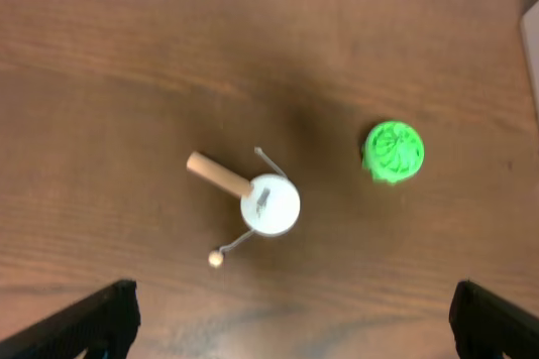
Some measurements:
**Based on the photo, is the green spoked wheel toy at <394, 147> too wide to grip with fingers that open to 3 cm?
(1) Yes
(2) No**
1

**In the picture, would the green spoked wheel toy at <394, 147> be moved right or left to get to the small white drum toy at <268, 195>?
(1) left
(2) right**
1

